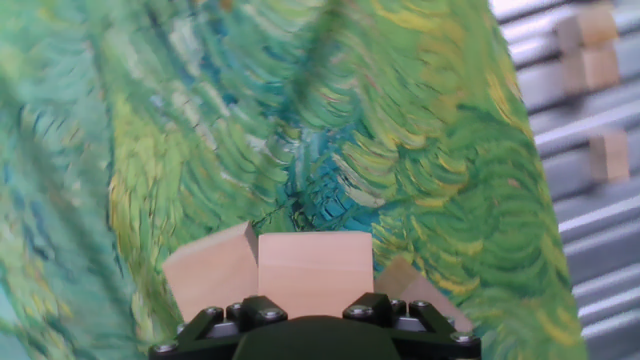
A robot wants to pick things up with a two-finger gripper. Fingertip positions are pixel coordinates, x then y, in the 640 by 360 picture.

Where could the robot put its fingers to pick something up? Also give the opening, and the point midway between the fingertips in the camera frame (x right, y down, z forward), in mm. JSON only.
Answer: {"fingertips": [[606, 118], [607, 165]], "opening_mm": 42, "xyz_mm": [250, -30, 399]}

